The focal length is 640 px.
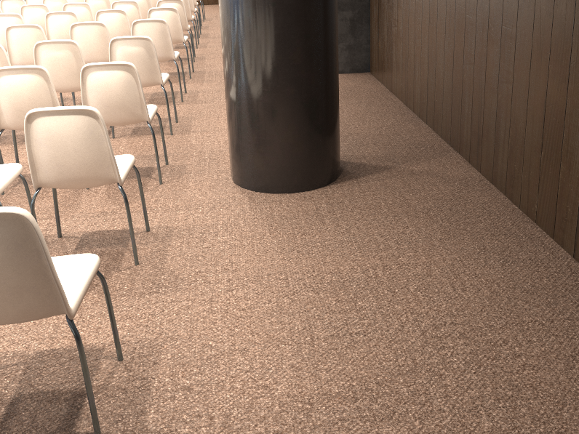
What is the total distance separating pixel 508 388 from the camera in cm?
246

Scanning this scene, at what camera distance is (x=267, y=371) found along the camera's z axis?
2625 millimetres

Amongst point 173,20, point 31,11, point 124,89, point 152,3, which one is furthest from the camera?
point 152,3

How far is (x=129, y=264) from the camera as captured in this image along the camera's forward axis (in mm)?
3492

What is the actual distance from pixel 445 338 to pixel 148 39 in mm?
3689

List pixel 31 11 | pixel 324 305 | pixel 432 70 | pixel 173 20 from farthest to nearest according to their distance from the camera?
pixel 31 11 > pixel 173 20 > pixel 432 70 > pixel 324 305

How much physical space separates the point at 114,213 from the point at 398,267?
1.88 metres

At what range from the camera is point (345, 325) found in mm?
2883

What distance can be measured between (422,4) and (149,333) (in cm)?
388

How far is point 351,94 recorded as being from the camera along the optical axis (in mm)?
6789

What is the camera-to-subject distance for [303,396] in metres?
2.48

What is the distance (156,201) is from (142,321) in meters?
1.43

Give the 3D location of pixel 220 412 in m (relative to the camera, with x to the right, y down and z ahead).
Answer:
(-0.25, 0.70, 2.43)

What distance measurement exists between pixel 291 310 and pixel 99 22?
446 cm

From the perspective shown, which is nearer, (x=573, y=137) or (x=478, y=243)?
(x=573, y=137)

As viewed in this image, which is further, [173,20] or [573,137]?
[173,20]

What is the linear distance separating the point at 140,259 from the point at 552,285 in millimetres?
2120

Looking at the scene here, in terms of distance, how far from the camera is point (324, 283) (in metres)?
3.22

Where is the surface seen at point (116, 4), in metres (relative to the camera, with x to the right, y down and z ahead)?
(-2.35, -2.88, 8.47)

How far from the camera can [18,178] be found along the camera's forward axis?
478cm

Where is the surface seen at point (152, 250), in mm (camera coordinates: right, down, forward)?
(-761, 180, 3626)

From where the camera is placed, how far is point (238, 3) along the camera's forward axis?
3.86 metres

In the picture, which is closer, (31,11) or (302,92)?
(302,92)
